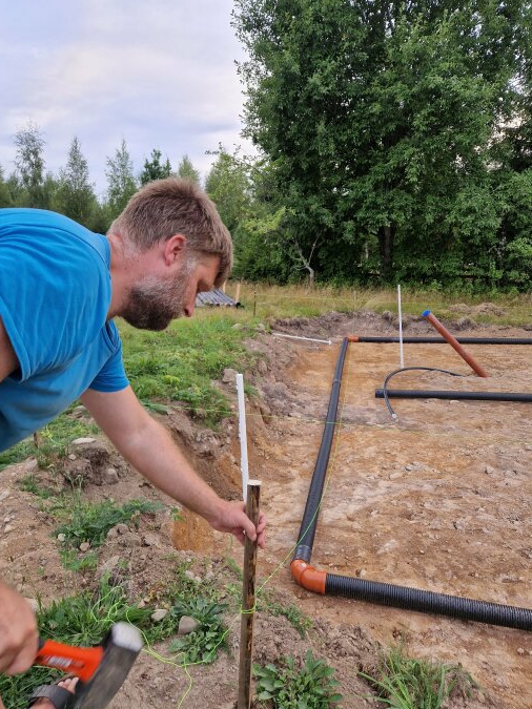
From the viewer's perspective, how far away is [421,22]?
15.3 m

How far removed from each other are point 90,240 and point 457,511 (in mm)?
3665

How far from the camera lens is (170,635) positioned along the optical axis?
2075mm

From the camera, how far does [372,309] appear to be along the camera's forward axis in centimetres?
1325

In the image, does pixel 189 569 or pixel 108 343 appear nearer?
pixel 108 343

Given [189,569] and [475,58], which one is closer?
[189,569]

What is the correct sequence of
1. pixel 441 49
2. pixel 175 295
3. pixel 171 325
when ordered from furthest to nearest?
pixel 441 49 → pixel 171 325 → pixel 175 295

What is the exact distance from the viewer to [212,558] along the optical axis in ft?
9.03

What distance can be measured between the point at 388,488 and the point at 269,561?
150 centimetres

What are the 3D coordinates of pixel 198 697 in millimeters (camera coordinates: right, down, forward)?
(-275, 1395, 1817)

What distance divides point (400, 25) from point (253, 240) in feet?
29.5

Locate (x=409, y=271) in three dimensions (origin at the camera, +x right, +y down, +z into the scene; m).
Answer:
(5.40, -3.12, 17.04)

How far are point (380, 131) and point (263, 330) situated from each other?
31.8 ft

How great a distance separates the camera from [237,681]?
191 centimetres

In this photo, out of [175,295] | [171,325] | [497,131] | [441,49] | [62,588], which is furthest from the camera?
[497,131]

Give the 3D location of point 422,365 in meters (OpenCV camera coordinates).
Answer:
(3.03, 0.21, 8.79)

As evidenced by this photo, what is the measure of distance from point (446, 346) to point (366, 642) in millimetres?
8881

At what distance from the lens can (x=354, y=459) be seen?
4.83 m

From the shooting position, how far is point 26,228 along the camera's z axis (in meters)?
1.09

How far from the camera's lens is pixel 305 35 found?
14535 millimetres

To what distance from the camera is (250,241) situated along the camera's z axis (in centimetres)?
1993

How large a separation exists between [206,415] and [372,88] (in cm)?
1414

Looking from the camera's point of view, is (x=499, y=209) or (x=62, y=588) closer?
(x=62, y=588)
